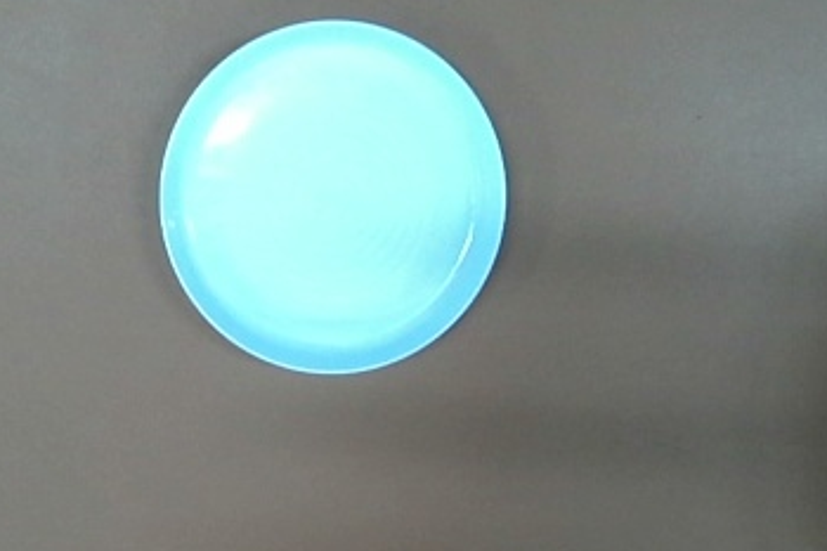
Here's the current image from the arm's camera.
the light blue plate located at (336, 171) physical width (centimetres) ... 18
